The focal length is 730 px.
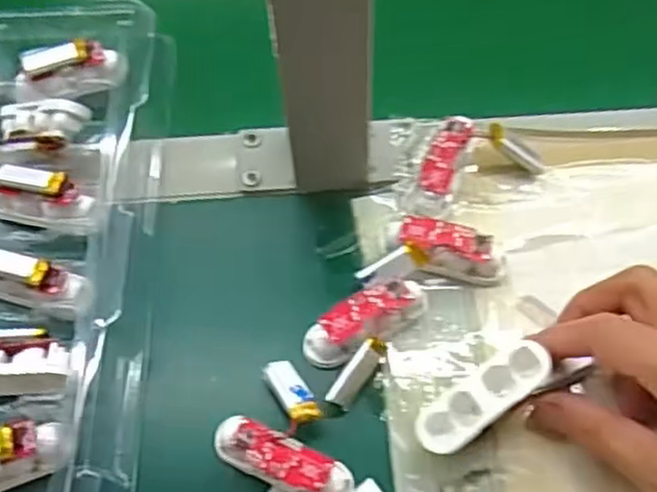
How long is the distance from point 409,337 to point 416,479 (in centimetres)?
6.6

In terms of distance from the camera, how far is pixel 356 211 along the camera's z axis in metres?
0.387

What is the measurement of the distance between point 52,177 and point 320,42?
15.5cm

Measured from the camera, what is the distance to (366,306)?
339 mm

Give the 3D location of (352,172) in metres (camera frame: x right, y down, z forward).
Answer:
(0.012, -0.037, 0.374)

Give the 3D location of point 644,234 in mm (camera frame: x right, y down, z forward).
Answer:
(161, -6, 372)

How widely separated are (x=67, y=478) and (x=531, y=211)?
252 mm

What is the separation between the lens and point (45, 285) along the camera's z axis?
1.129ft

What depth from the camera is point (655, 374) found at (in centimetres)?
28.0

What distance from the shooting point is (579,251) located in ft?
1.211

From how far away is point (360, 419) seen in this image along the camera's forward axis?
0.336 metres

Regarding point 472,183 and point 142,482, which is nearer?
point 142,482

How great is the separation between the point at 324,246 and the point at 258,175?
0.177 ft

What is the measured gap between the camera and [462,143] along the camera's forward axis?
0.372 m

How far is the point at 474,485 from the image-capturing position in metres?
0.317

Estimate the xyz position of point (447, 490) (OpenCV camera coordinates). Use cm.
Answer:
(5.2, 10.6, 31.7)

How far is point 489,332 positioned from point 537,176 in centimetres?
9.4

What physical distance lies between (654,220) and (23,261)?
312 millimetres

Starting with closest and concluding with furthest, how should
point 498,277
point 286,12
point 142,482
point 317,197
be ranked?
point 286,12
point 142,482
point 498,277
point 317,197

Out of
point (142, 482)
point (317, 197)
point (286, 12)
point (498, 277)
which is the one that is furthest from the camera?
point (317, 197)

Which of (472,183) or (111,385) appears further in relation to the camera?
(472,183)

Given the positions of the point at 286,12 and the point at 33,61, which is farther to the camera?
the point at 33,61

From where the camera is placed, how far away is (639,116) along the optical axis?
1.318 feet
